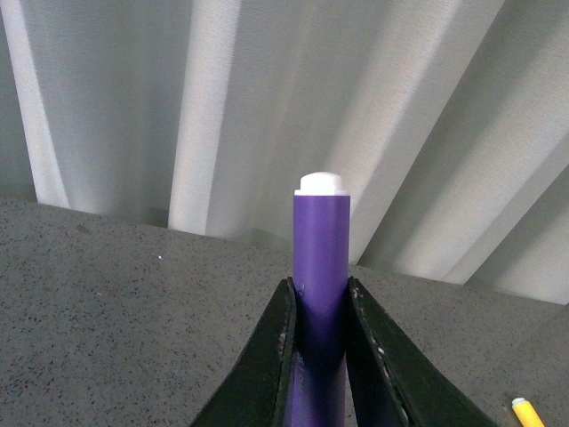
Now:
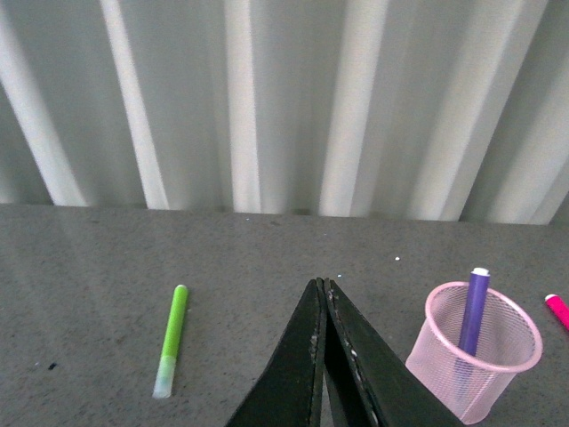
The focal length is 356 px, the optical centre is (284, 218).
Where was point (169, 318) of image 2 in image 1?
out of view
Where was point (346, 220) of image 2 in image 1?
[197, 240]
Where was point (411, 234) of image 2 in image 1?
[284, 276]
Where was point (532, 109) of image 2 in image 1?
[471, 133]
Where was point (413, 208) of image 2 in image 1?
hidden
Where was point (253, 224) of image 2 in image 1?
[47, 224]
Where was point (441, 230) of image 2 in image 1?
hidden
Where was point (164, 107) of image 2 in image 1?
out of view
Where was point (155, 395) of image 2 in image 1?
out of view
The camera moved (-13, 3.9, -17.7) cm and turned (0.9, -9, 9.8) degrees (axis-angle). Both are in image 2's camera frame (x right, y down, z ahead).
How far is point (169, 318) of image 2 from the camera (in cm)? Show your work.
Match in image 1: out of view, so can't triangulate
Depth by eye ≈ 39.5 cm
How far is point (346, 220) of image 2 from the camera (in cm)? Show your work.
Match in image 1: (197, 240)
Lens distortion: small
Without the rotation = (197, 240) rotated by (-0.9, 9, -9.8) degrees = (260, 254)
Disparity in x = 260 − 346 = -86 px
Pixels from centre = 260 − 284 = -24 px
Depth = (focal length × move right − pixels from centre × move ahead) ÷ disparity = (356 × (-13) − (-24) × (-17.7)) ÷ (-86) = (-4628 − 424.8) ÷ (-86) = -5052.8 ÷ (-86) = 58.8 cm
